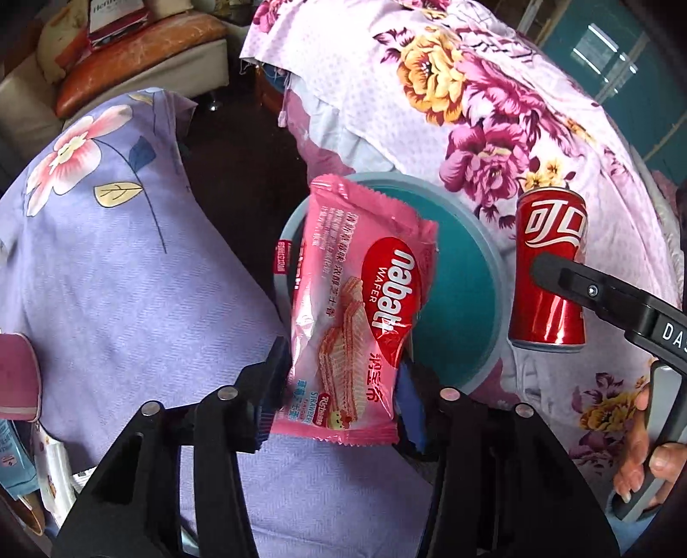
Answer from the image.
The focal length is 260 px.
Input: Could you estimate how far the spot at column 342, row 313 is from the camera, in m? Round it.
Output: Roughly 0.10 metres.
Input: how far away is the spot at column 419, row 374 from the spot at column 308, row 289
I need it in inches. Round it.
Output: Roughly 2 inches.
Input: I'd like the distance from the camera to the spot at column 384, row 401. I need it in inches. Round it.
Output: Roughly 4 inches.
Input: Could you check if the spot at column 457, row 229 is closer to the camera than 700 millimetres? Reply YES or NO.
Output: YES.
